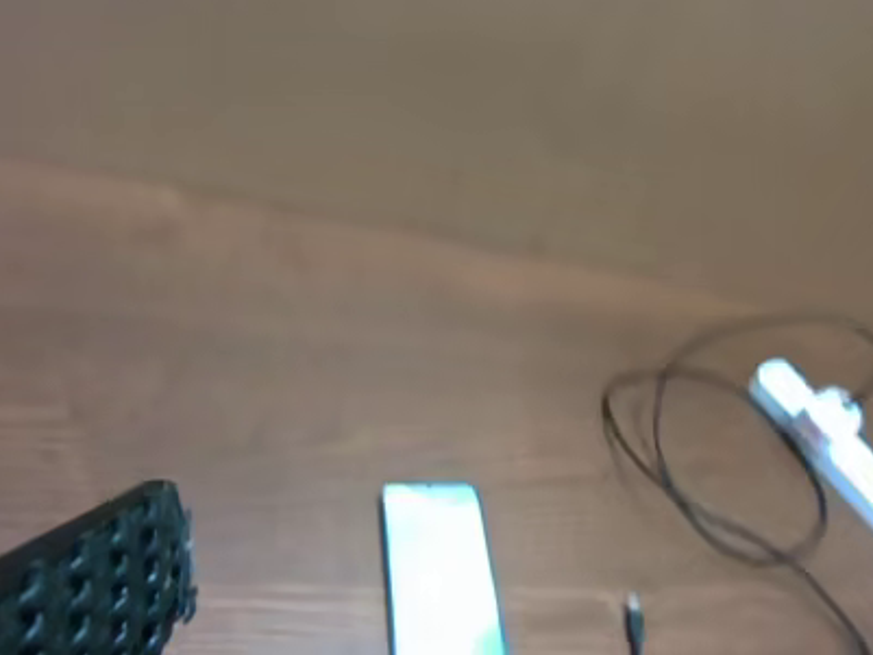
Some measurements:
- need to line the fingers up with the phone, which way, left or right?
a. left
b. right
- a
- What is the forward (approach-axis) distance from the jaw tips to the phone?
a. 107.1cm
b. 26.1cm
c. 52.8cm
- b
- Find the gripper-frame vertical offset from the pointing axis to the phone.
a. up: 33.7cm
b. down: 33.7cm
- b
